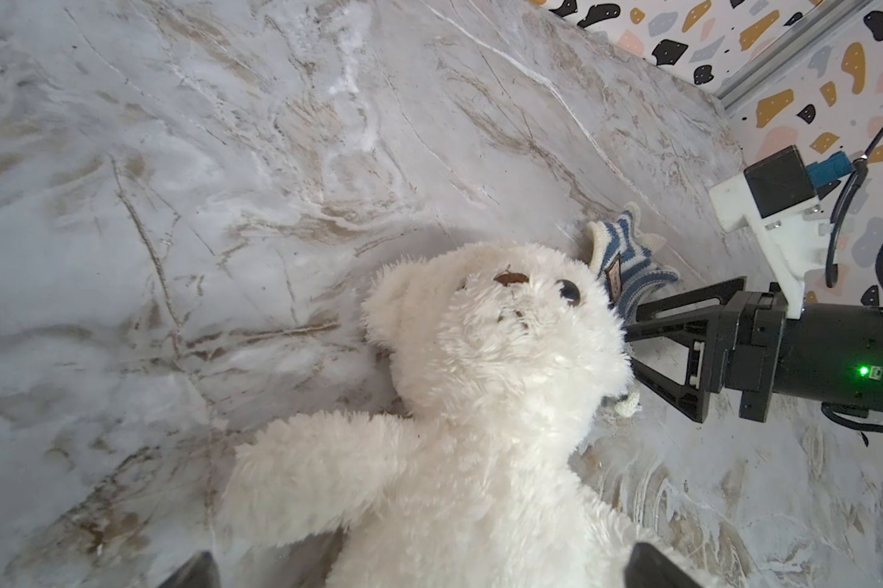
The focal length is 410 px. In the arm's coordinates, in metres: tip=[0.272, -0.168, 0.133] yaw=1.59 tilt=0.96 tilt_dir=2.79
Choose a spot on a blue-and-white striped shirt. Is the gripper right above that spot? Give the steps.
Blue-and-white striped shirt: at (625, 260)
Going straight down, the gripper lands at: (296, 554)
Offset right in the picture ≈ 0.271 m
Offset up in the picture ≈ 0.220 m
Picture right, in the arm's axes = (cos(yaw), sin(yaw)) = (cos(1.59), sin(1.59)) = (-0.019, 1.000)
Picture up, in the arm's axes = (-sin(yaw), cos(yaw)) = (-1.000, -0.019)
Move = offset right * picture right + offset up * picture up = 0.271 * (-0.019, 1.000) + 0.220 * (-1.000, -0.019) = (-0.225, 0.267) m
New position = tip + move = (0.272, -0.168) + (-0.225, 0.267) = (0.047, 0.099) m
Distance to move = sqrt((-0.225)^2 + 0.267^2) = 0.349 m
Lined up (within 0.02 m)? 0.349 >= 0.02, so no
